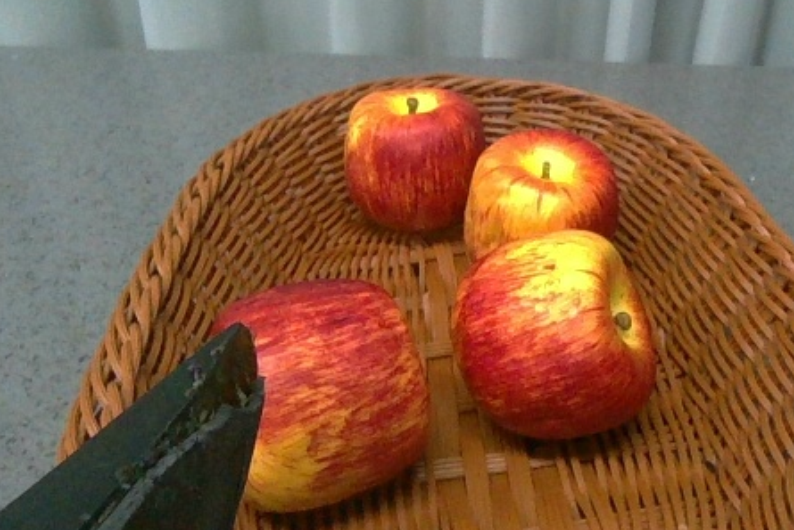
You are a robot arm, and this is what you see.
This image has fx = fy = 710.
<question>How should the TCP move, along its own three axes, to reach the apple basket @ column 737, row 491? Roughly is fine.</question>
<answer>The move is 8 cm to the right, 13 cm down and 7 cm forward.</answer>
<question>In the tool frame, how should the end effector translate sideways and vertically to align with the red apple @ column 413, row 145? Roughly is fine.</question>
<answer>In the gripper frame, pointing the fingers straight at the red apple @ column 413, row 145 calls for a shift of 4 cm to the left and 7 cm down.</answer>
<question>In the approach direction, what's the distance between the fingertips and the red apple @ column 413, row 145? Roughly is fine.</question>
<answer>Close to 20 cm.</answer>
